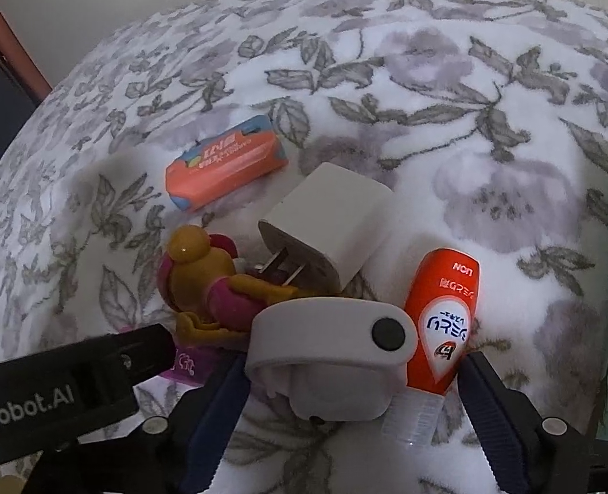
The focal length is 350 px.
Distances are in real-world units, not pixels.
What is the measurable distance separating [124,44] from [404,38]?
1.634ft

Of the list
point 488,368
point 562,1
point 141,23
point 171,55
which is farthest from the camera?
point 141,23

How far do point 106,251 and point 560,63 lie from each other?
33.5cm

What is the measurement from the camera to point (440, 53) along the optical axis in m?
0.20

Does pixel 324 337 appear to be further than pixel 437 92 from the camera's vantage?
No

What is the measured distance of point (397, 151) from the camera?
0.17 metres

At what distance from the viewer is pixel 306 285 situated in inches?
5.34

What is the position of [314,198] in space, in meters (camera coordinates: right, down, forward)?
(0.004, -0.019, 0.141)

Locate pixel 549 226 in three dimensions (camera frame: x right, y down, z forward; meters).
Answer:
(0.109, -0.010, 0.130)

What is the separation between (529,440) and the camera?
0.189 feet

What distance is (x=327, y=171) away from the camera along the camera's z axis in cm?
15.0

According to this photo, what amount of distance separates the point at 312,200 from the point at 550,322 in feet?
0.36

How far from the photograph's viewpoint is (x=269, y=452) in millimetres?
125

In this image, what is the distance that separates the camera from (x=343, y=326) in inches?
3.63

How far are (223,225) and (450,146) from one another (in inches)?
4.99

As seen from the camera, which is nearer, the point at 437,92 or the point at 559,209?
the point at 559,209

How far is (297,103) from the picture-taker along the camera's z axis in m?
0.21

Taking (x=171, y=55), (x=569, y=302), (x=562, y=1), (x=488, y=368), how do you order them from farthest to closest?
(x=171, y=55)
(x=562, y=1)
(x=569, y=302)
(x=488, y=368)

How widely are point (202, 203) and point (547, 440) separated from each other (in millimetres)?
189

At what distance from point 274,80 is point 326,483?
0.816ft

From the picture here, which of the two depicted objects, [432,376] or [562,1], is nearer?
[432,376]

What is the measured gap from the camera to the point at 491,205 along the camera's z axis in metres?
0.14

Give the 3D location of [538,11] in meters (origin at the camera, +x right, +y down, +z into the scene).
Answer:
(0.196, -0.214, 0.207)
